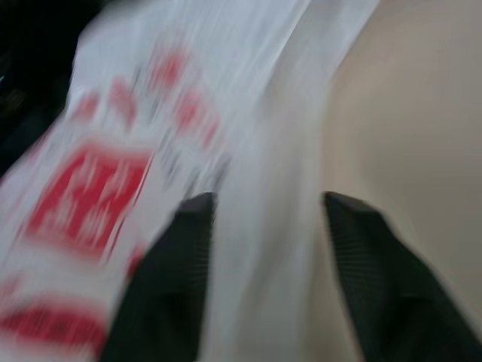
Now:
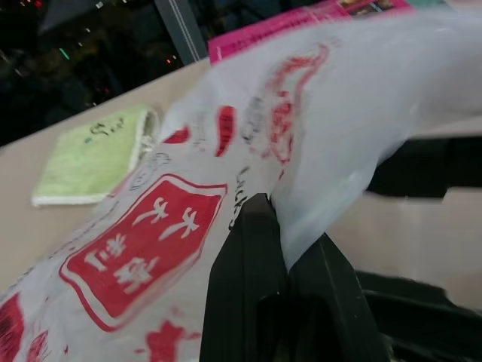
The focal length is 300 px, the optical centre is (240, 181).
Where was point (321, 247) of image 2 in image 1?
on the gripper
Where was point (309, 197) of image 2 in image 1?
moved
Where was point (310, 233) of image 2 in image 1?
moved
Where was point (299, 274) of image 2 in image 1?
on the gripper
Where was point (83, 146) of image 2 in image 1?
out of view
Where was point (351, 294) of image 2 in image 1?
on the gripper
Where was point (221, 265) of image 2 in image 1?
on the gripper
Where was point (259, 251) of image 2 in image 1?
on the gripper
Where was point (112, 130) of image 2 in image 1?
out of view
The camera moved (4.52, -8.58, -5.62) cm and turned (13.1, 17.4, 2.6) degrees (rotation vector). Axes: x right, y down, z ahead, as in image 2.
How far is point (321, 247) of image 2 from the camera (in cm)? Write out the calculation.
Match in image 1: it moves with the camera, so can't triangulate
Depth by eye ~ 6.5 cm
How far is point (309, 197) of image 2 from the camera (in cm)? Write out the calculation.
Match in image 1: it moved, so can't triangulate
Depth by eye ~ 7.0 cm
